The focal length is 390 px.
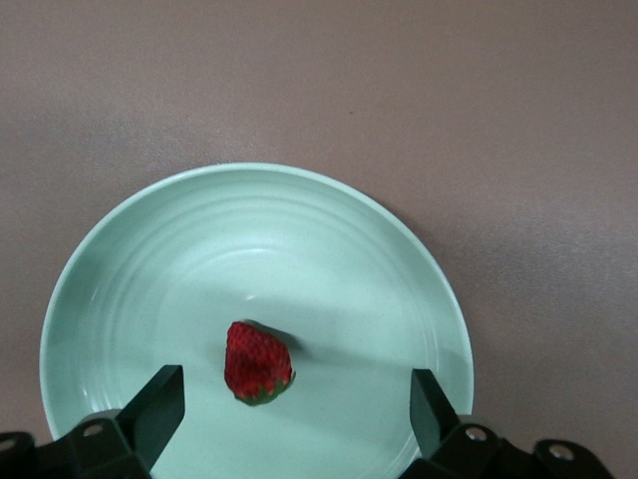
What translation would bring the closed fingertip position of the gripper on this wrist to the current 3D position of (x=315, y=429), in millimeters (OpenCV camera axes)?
(7, 32, 32)

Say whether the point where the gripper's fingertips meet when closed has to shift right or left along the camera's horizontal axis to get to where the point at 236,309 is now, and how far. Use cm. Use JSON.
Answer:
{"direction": "left", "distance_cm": 3.2}

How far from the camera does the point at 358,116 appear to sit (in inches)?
7.30

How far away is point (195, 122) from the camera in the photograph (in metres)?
0.190

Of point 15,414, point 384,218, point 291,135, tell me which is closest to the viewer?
point 384,218

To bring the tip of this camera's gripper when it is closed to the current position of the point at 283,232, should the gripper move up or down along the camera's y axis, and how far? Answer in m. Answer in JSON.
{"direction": "up", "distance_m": 0.068}

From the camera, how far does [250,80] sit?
187 millimetres

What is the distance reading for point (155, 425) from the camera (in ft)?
0.411

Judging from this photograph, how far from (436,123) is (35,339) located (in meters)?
0.237

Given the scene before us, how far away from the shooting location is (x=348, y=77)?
0.604ft

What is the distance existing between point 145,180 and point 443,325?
0.161m

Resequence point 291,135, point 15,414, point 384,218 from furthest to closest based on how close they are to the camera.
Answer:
point 15,414
point 291,135
point 384,218

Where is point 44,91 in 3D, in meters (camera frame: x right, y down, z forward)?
(-0.140, -0.077, 0.192)

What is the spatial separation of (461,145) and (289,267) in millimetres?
101

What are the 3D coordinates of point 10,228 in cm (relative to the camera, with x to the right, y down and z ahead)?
(-16.3, -0.8, 20.1)

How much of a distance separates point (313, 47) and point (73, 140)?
129 mm

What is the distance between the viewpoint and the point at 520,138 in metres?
0.183

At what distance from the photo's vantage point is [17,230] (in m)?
0.201

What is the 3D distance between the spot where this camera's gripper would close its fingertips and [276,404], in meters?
0.041

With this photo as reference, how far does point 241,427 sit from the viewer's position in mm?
199

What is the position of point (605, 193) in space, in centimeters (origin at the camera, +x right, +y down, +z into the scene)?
(13.5, -2.4, 18.3)

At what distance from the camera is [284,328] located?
19.3 cm

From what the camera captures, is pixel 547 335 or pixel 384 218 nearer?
pixel 384 218

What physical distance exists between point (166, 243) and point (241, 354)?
0.064 m

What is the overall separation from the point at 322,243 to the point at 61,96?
151 millimetres

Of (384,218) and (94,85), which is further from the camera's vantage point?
(94,85)

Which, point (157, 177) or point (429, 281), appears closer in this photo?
point (429, 281)
